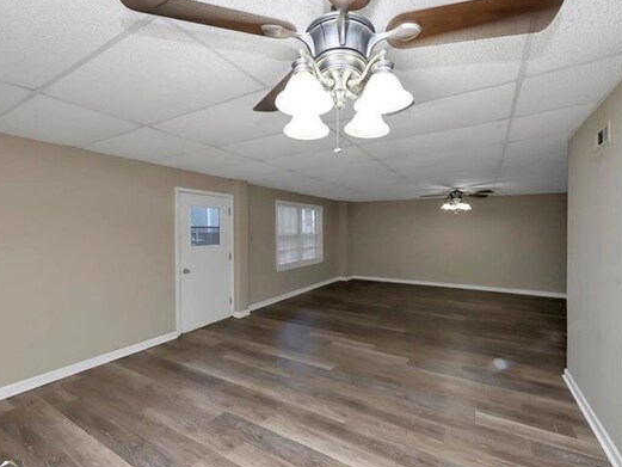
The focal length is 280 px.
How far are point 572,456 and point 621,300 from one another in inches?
40.6

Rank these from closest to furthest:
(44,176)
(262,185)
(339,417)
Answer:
(339,417) < (44,176) < (262,185)

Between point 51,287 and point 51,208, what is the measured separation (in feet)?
2.45

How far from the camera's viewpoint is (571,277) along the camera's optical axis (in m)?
2.40

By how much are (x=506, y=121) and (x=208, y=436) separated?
311cm

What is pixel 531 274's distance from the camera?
19.3ft

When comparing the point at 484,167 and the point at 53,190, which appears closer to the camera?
the point at 53,190

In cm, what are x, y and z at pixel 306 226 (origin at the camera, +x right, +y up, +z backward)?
(-7, 18, -677)

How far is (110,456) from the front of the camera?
1913 millimetres

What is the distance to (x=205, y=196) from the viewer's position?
4288 mm

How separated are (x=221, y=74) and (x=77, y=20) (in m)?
0.56

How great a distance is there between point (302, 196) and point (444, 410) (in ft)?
16.5

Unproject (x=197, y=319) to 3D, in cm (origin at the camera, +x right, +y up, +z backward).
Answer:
(-159, -123, -421)

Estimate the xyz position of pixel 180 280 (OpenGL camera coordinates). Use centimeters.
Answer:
(-173, -62, -398)

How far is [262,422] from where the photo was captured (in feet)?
7.17

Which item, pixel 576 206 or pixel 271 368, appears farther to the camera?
pixel 271 368

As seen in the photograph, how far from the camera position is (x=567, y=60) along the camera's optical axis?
1.25 metres

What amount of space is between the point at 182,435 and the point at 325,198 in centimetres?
587

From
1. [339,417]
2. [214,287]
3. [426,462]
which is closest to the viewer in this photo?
[426,462]

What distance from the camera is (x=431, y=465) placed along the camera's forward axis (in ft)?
5.61

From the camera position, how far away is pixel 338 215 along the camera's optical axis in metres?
8.01

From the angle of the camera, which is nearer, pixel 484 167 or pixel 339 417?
pixel 339 417

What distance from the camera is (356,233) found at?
26.7 feet
